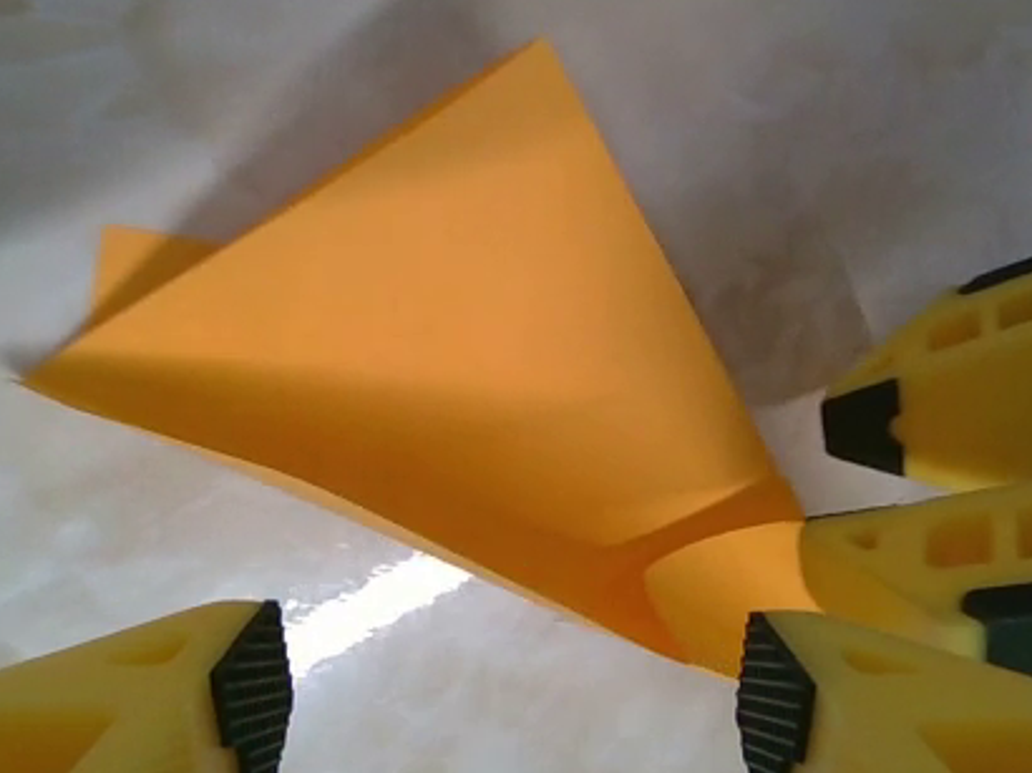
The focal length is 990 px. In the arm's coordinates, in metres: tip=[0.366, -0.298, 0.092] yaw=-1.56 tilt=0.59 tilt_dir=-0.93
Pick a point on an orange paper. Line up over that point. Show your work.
Orange paper: at (454, 346)
Spot straight below the gripper: (292, 456)
Error right in the image ≈ 0.025 m
Error up in the image ≈ 0.017 m
Image right, in the arm's axes = (cos(yaw), sin(yaw)) = (cos(-1.56), sin(-1.56)) = (0.011, -1.000)
Image up, in the arm's axes = (-sin(yaw), cos(yaw)) = (1.000, 0.011)
Move = error right · image right + error up · image up = 0.025 · (0.011, -1.000) + 0.017 · (1.000, 0.011) = (0.017, -0.025) m
New position = tip + move = (0.366, -0.298) + (0.017, -0.025) = (0.383, -0.323) m
Distance to move = √(0.017² + (-0.025)²) = 0.030 m
Already lined up (within 0.02 m)? 0.030 ≥ 0.02, so no
